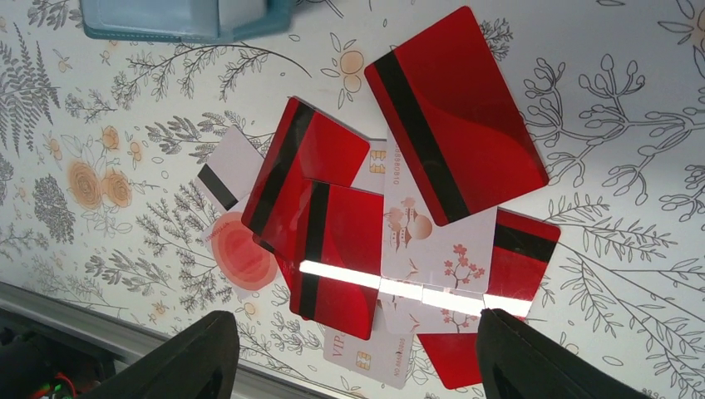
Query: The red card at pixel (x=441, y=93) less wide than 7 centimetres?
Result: Yes.
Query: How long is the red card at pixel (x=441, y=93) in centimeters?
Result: 8.5 centimetres.
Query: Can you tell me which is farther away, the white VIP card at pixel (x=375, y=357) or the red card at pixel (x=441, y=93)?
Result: The white VIP card.
